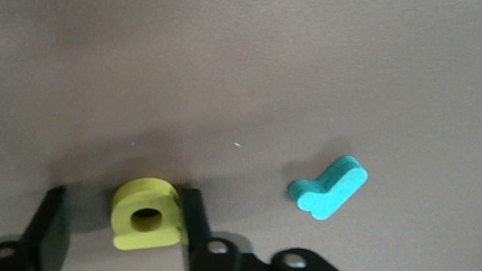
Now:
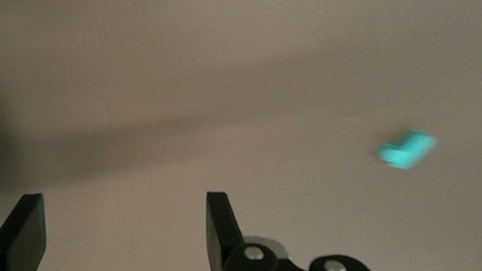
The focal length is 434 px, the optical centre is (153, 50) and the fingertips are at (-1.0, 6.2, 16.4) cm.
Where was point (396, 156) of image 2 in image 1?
[310, 199]
